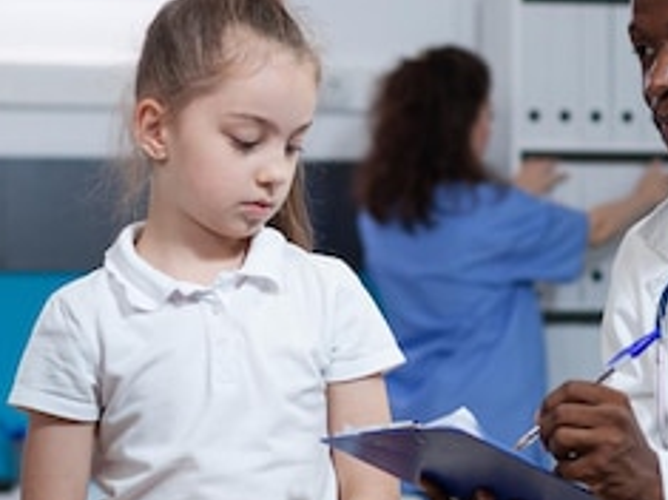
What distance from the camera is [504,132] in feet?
16.2

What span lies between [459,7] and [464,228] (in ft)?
2.21

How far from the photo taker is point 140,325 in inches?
73.3

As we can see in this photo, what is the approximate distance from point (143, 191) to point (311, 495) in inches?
14.7

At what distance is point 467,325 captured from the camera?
4645 mm

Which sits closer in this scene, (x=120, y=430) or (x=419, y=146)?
(x=120, y=430)

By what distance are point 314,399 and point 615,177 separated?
10.4 feet

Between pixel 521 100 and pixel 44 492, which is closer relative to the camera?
pixel 44 492

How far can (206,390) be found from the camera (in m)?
1.84

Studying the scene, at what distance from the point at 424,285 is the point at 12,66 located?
1.05 metres

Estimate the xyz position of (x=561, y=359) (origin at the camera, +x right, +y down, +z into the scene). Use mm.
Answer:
(541, 261, 5033)

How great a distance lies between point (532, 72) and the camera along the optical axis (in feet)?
15.9

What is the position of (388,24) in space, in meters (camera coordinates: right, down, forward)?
(0.13, -0.53, 4.99)

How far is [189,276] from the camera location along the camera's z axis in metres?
1.91

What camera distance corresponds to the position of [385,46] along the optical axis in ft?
16.3

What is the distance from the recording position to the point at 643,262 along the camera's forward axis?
2034mm

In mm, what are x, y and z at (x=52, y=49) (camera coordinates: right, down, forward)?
(-639, -455, 4799)

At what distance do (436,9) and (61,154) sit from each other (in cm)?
96

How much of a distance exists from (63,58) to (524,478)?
324cm

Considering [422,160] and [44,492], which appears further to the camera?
[422,160]

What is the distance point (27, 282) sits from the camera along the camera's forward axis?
4630mm
